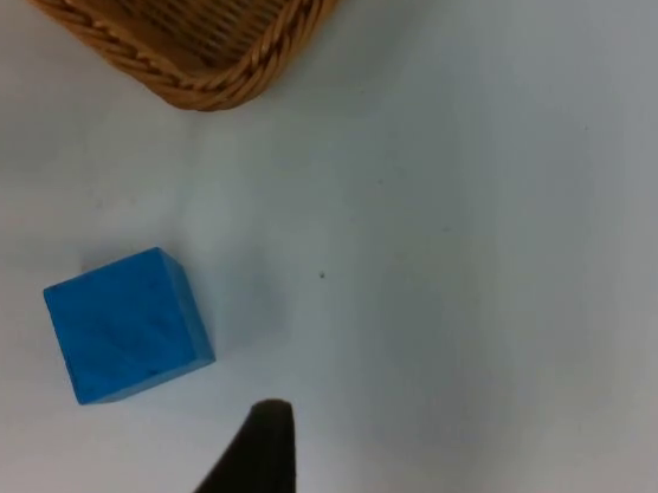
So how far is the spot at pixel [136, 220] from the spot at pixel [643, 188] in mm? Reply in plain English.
Somewhere around 244 millimetres.
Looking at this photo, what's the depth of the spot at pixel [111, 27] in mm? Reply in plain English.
The camera is 299 millimetres from the spot at pixel [111, 27].
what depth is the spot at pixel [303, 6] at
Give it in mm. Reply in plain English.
Approximately 300 millimetres.
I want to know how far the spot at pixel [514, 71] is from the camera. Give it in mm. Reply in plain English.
Around 362 millimetres.
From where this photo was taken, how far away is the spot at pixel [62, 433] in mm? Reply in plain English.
Its depth is about 331 millimetres.
